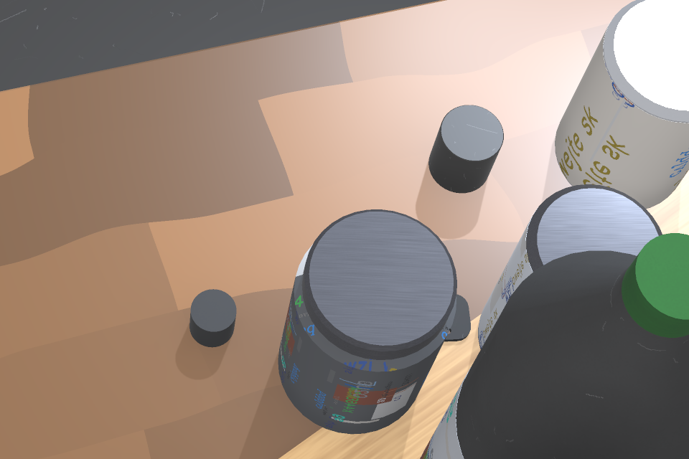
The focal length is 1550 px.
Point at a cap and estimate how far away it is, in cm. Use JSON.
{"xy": [212, 318], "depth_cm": 78.0}
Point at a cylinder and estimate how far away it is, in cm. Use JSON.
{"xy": [466, 148], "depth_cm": 82.0}
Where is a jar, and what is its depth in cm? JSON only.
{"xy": [366, 320], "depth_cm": 68.3}
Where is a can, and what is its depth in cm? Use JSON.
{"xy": [632, 106], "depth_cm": 76.4}
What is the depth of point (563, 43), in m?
0.902
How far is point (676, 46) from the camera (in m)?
0.773
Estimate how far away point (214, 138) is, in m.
0.849
